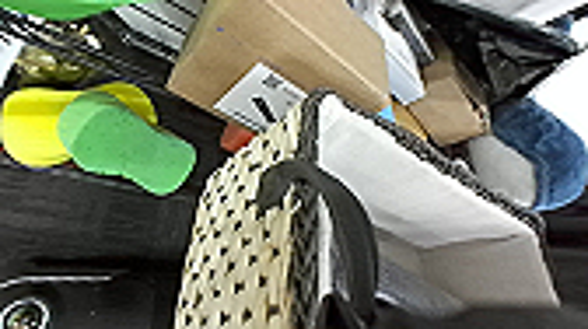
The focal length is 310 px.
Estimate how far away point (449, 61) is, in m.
0.484
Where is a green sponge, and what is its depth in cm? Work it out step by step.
Position in the image: (117, 145)
Edges: (64, 111), (179, 184)
Size in the image = sqrt((179 - 64)^2 + (184 - 111)^2) = 136 px
Real size ≈ 22.4 cm
Distance = focal length * real size / size in the image = 310 * 22.4 / 136 = 51.1 cm
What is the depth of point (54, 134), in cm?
48.8
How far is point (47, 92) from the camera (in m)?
0.499
